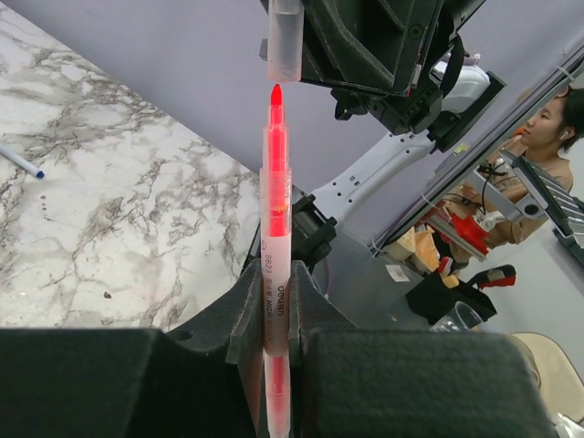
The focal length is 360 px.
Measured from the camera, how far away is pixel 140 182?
56.5cm

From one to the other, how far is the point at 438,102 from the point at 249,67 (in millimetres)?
529

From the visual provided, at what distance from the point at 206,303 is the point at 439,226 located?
1134 mm

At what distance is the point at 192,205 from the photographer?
60.3 cm

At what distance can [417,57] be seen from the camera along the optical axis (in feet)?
0.509

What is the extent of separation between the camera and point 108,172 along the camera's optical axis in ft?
1.760

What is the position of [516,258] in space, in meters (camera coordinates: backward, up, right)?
(-2.582, -0.256, 1.616)

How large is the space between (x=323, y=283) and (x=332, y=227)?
0.650 feet

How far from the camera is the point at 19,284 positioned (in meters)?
0.359

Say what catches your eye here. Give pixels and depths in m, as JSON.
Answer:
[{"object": "pale pink-red cap", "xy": [284, 41], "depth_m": 0.100}, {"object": "blue pen", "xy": [23, 164], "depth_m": 0.448}, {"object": "pink-red pen", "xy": [276, 229], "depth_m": 0.114}]

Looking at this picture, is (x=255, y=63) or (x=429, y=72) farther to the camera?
(x=255, y=63)

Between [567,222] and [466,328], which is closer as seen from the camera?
[567,222]

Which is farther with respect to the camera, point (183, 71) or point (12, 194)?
point (183, 71)

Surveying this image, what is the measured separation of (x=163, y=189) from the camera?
588 millimetres

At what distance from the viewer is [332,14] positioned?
0.345ft

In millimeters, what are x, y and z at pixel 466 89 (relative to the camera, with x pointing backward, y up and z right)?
(-414, 156, 201)

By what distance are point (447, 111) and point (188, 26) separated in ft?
1.702

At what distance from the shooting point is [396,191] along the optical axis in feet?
2.703
